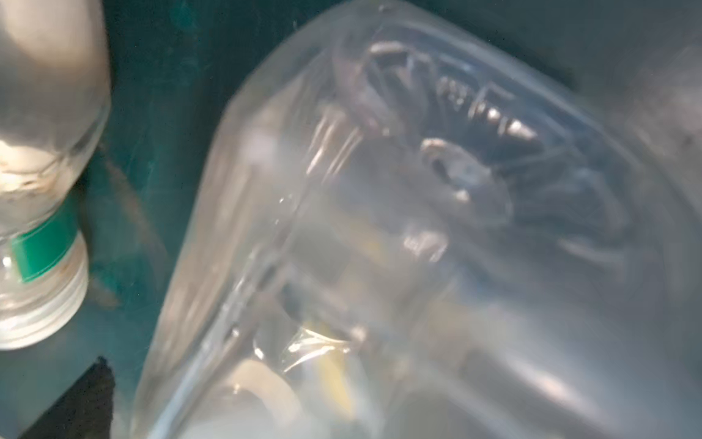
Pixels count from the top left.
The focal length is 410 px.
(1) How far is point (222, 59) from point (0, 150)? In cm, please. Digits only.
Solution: 5.2
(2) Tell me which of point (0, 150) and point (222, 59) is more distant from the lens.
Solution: point (222, 59)
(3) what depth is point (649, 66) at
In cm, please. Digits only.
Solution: 8.0
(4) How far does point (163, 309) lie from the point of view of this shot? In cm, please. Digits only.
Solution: 14.3
